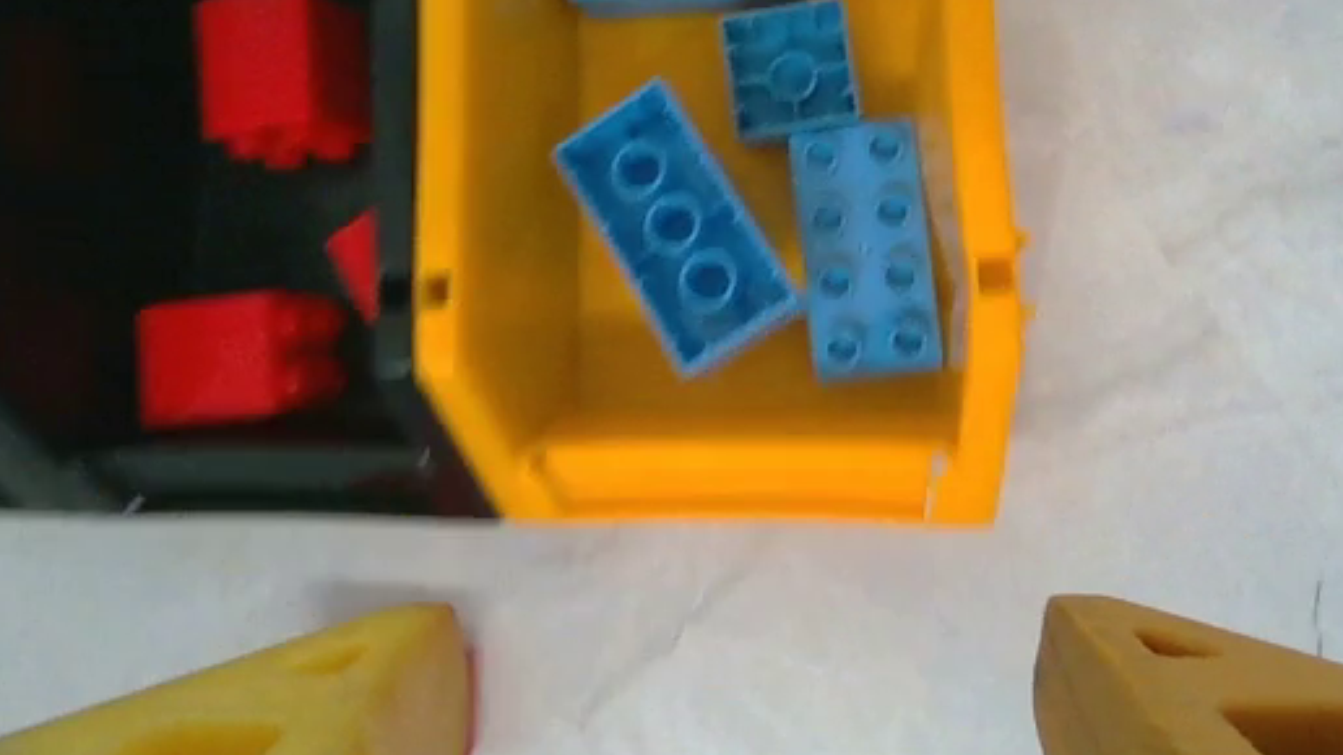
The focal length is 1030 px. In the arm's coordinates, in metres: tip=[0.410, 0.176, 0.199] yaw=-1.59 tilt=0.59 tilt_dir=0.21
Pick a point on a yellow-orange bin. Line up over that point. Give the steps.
Yellow-orange bin: at (717, 477)
Spot straight below the gripper: (839, 495)
Gap right in the picture: about -0.028 m
Gap up in the picture: about 0.004 m
Picture right, in the arm's axes = (cos(yaw), sin(yaw)) = (cos(-1.59), sin(-1.59)) = (-0.019, -1.000)
Picture up, in the arm's axes = (-sin(yaw), cos(yaw)) = (1.000, -0.019)
Move = gap right * picture right + gap up * picture up = -0.028 * (-0.019, -1.000) + 0.004 * (1.000, -0.019) = (0.005, 0.028) m
Target = tip + move = (0.410, 0.176) + (0.005, 0.028) = (0.415, 0.204) m
Length of the move = sqrt(0.005^2 + 0.028^2) = 0.028 m
Already lined up (within 0.02 m)? 0.028 >= 0.02, so no
